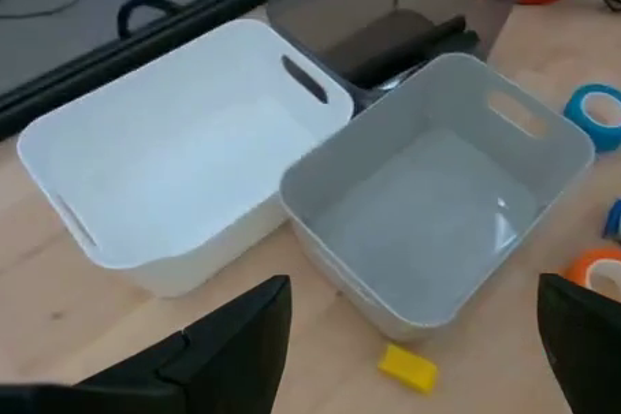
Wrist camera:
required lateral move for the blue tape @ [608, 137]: right
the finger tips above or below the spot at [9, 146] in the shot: below
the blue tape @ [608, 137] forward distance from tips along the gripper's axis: 30 centimetres
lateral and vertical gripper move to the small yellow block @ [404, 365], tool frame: right by 1 centimetre, down by 14 centimetres
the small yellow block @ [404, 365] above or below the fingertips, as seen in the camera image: below
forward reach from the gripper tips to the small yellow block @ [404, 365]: 14 centimetres
